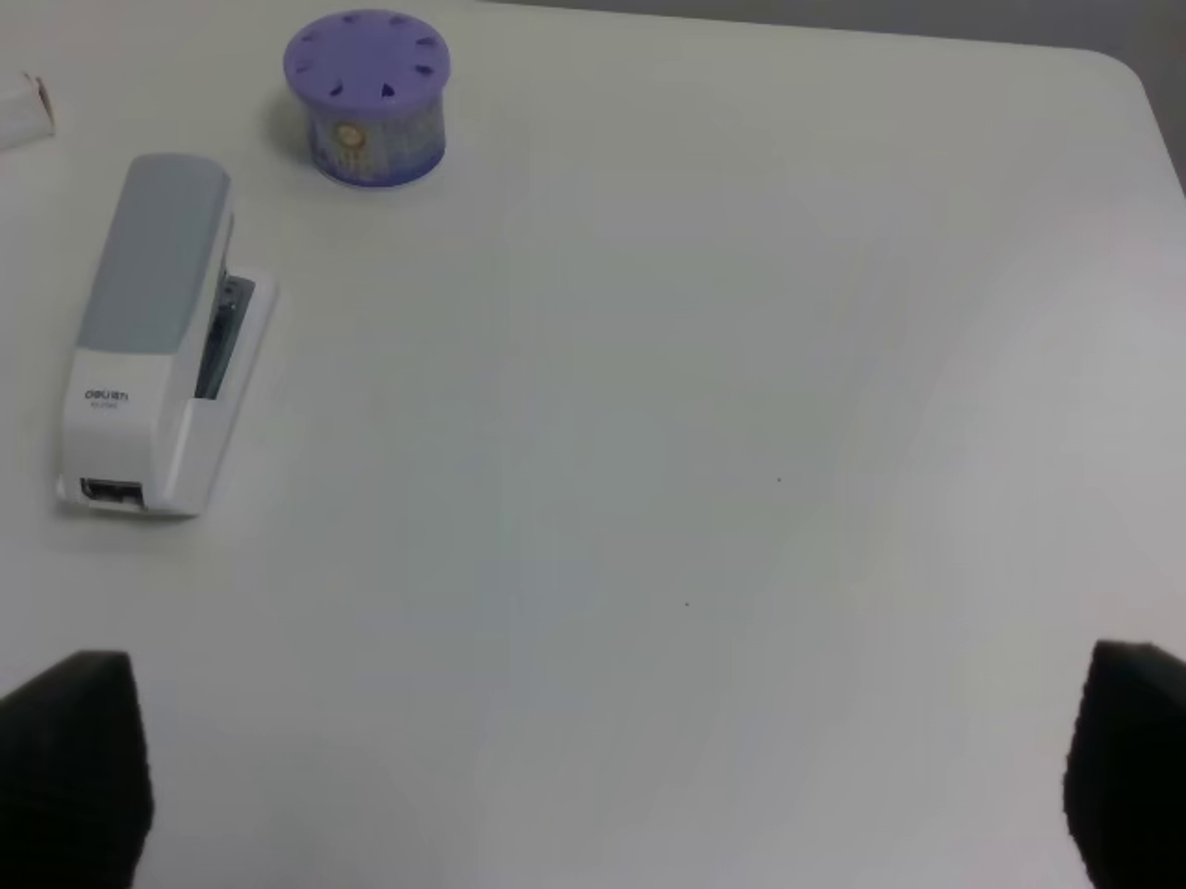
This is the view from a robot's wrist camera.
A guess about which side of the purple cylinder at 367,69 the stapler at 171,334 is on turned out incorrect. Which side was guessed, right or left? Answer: right
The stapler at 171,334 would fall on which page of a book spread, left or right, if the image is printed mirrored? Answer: right
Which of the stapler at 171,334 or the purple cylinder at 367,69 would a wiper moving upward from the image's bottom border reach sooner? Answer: the stapler
